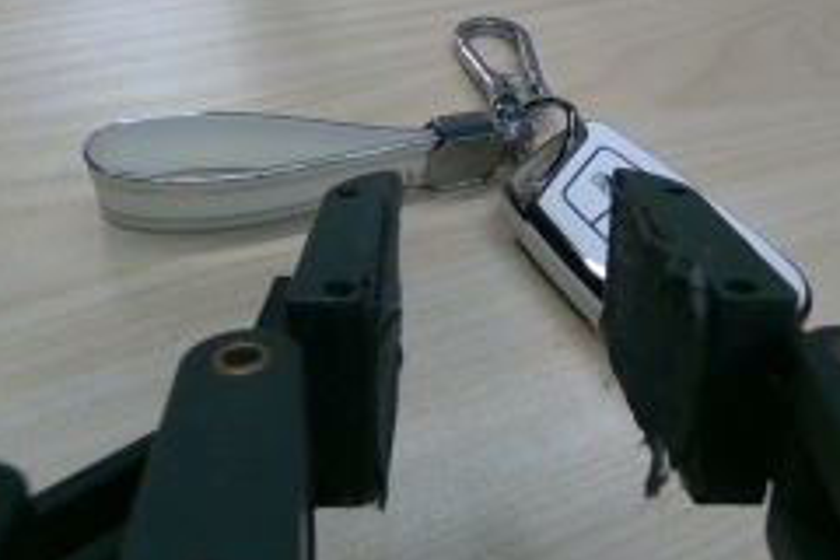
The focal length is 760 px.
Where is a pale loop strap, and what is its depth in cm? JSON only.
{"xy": [194, 169], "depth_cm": 15.5}
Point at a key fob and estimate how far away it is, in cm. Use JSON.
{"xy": [561, 180], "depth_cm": 16.4}
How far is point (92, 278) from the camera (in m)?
0.151
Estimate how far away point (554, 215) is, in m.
0.159
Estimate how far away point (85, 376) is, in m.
0.137
